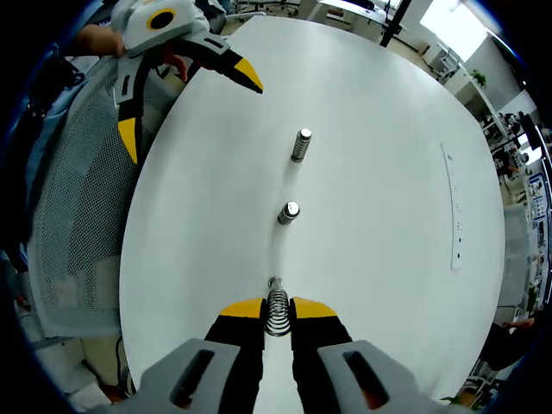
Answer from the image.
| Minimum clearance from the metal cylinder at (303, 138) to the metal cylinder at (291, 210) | 6.7 cm |
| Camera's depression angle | 76° |
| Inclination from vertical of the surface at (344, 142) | 90° |
